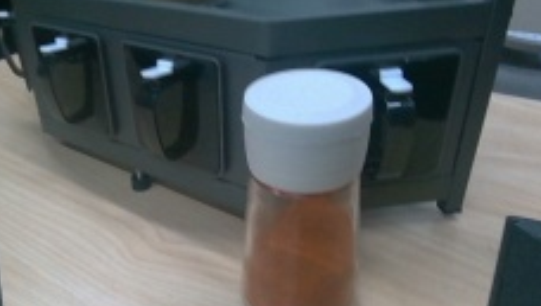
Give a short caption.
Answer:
Jar of orange-red powder before a dark rack
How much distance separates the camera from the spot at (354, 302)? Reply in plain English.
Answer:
Judging by eye, the spot at (354, 302) is 0.295 metres from the camera.
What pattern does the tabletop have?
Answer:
light wood grain
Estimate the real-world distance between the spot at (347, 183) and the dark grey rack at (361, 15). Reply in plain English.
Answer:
The Euclidean distance from the spot at (347, 183) to the dark grey rack at (361, 15) measures 0.106 metres.
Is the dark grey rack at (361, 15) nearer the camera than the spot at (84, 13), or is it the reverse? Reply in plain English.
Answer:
When the dark grey rack at (361, 15) and the spot at (84, 13) are compared by distance to the camera, the closer is the dark grey rack at (361, 15).
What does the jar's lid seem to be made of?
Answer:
white plastic
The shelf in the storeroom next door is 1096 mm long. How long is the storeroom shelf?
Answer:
1096 mm
